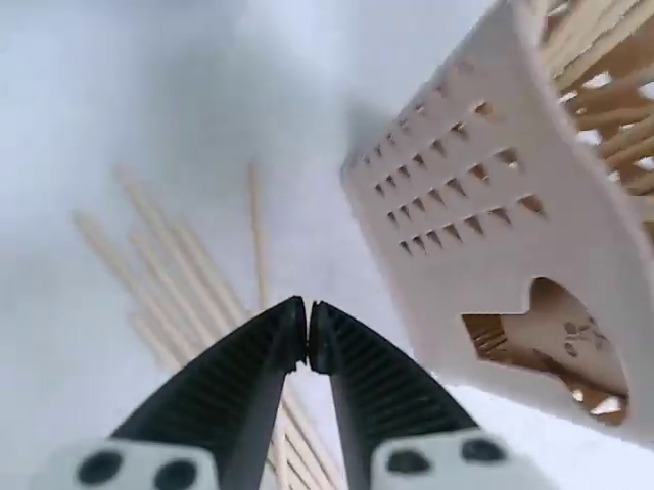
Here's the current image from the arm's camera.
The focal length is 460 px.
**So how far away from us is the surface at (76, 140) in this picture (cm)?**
20.3 centimeters

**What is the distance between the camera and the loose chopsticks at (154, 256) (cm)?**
21.7 centimeters

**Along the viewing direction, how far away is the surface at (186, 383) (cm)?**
9.8 centimeters

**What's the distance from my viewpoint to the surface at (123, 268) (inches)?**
8.4 inches

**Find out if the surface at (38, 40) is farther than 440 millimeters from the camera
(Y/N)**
N

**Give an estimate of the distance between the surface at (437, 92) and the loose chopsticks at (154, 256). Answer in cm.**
14.8 centimeters

